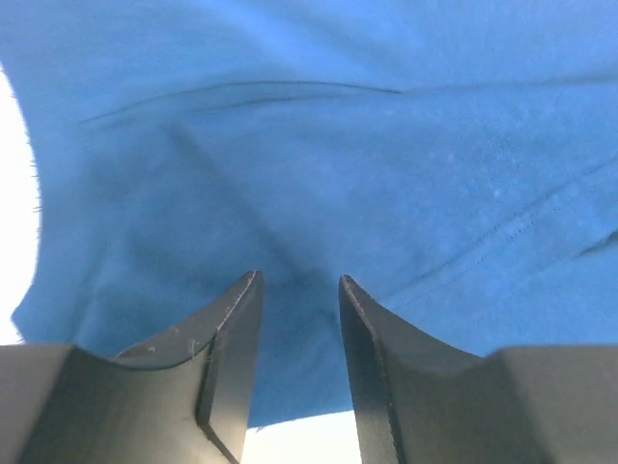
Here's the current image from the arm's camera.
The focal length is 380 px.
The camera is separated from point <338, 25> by 0.154 metres.
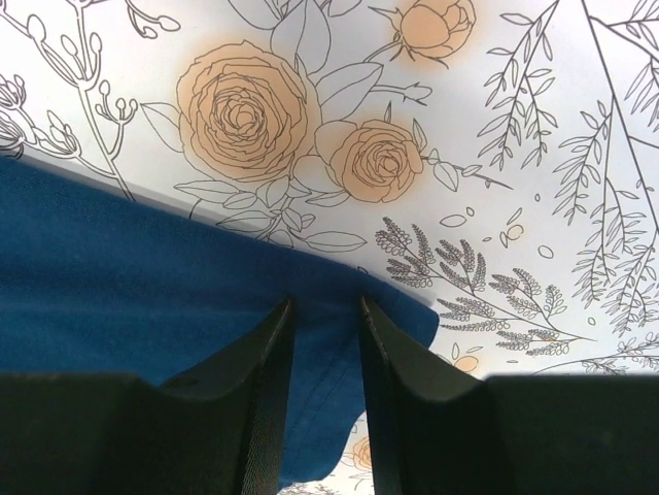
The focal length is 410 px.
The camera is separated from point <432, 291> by 0.154 metres.
